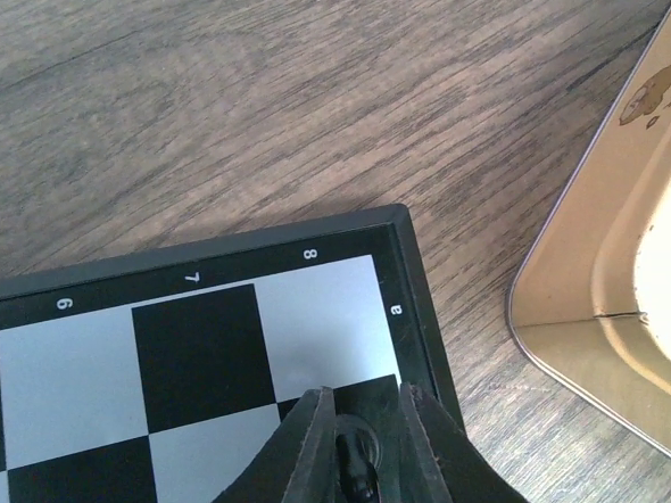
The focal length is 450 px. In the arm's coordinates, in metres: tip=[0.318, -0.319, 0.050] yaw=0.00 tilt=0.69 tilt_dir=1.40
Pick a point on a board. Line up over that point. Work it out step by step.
Board: at (154, 367)
Where the gripper would land: (357, 405)
Offset right in the image ≈ -0.051 m
Offset up in the image ≈ 0.010 m
Image right, in the arm's axes = (cos(yaw), sin(yaw)) = (cos(0.00), sin(0.00)) = (1.000, 0.000)
Image up, in the arm's axes = (-sin(yaw), cos(yaw)) = (0.000, 1.000)
Move = offset right × image right + offset up × image up = -0.051 × (1.000, 0.000) + 0.010 × (0.000, 1.000) = (-0.051, 0.010) m
Goal = tip + move = (0.318, -0.319) + (-0.051, 0.010) = (0.267, -0.309) m
Distance to move = √((-0.051)² + 0.010²) = 0.052 m
Already lined up (within 0.02 m)? 0.052 ≥ 0.02, so no
